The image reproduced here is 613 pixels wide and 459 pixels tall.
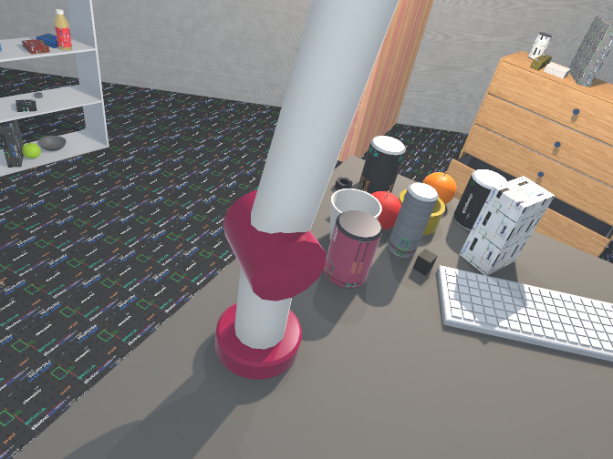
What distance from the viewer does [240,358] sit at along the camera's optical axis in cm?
56.9

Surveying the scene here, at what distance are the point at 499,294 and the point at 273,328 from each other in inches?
16.55

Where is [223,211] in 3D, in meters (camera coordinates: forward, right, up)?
(2.284, -0.410, 0.088)

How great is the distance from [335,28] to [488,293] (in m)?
0.56

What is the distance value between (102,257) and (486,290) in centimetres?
162.5

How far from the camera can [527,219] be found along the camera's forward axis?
0.77 meters

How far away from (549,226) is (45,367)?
7.200 feet

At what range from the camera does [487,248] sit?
805mm

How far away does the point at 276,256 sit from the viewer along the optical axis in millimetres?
461

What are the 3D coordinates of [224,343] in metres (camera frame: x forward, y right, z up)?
(0.582, -0.103, -0.145)

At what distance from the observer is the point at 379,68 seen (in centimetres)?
251.4

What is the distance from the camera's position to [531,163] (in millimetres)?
2269

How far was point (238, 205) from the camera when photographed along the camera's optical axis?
20.10 inches

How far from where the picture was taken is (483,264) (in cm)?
82.1

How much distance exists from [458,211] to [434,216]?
0.10m

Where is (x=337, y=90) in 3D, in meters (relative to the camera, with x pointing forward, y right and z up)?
(0.384, 0.026, 0.117)

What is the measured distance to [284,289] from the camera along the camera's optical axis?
50.0 cm

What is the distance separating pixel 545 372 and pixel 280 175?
0.52 meters
